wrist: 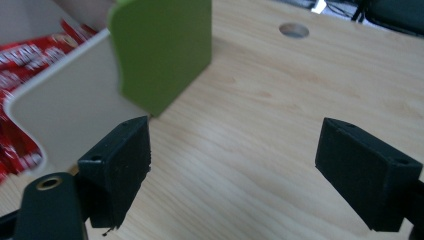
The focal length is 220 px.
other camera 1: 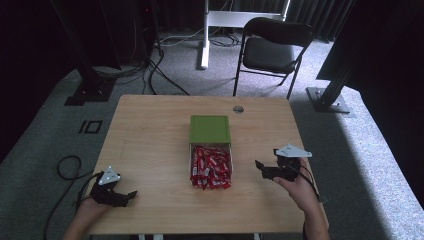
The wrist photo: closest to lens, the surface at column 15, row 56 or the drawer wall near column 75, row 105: drawer wall near column 75, row 105
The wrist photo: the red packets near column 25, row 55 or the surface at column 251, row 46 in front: red packets near column 25, row 55
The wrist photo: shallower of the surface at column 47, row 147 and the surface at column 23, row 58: surface at column 47, row 147
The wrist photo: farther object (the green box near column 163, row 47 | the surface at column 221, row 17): surface at column 221, row 17
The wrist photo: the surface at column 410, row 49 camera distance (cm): 33
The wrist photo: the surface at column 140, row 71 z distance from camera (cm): 19
